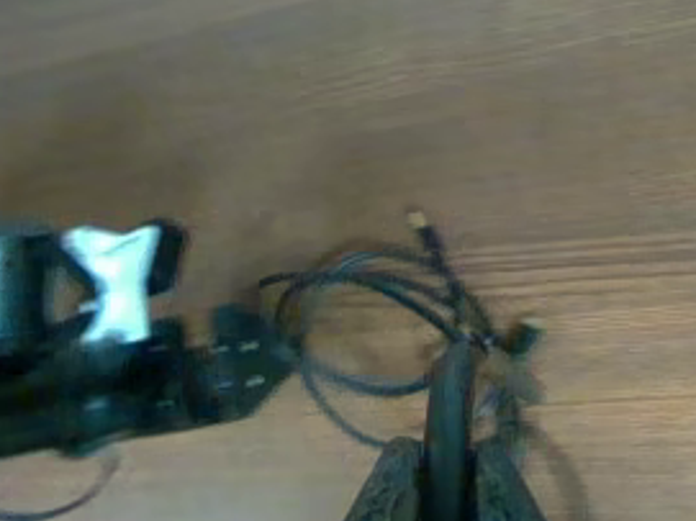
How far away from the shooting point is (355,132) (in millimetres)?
637

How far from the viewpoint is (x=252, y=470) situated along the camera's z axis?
0.604m

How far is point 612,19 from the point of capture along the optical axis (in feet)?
1.847

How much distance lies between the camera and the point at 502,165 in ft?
1.886

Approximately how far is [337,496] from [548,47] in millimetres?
342

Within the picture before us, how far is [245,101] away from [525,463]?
0.365 m

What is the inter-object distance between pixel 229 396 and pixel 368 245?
0.161 metres

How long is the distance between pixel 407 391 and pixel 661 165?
225 millimetres

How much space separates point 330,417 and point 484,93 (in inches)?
9.93

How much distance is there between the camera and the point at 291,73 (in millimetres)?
678

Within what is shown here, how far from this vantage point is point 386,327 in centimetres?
58.4

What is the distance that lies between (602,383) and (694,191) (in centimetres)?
13.6

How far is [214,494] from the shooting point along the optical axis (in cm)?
61.3

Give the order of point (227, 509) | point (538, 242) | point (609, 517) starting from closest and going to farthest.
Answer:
1. point (609, 517)
2. point (538, 242)
3. point (227, 509)

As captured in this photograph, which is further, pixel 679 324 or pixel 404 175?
pixel 404 175

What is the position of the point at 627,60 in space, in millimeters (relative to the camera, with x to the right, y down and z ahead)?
(194, -138, 549)

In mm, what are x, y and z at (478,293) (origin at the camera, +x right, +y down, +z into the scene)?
(89, 22, 559)

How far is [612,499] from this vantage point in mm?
490

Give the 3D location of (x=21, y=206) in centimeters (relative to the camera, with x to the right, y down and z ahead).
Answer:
(-28.4, -5.0, 77.5)

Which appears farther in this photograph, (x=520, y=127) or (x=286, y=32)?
(x=286, y=32)

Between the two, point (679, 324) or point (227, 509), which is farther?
point (227, 509)

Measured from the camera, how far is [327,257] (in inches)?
24.41

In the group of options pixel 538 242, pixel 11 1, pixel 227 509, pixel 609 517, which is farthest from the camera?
pixel 11 1
